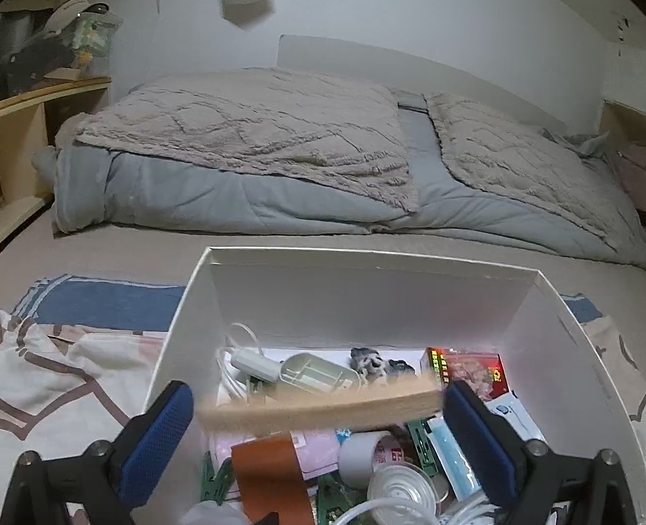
The white storage box at (367,296) — depth? Use millimetres. Just the number.
Answer: 247
So how far away from us is the spot at pixel (538,102) in this picture? Use millimetres. Just the number.
Answer: 836
Range to the spot at pixel (96,140)? Use millimetres. Just the number.
Answer: 409
Quick one: how much further out is the spot at pixel (175,97) than the spot at pixel (357,362)? Use millimetres. Just the number.
Answer: 240
How far back from the lens is the spot at pixel (363,96)? Use millimetres. Just the number.
Answer: 656
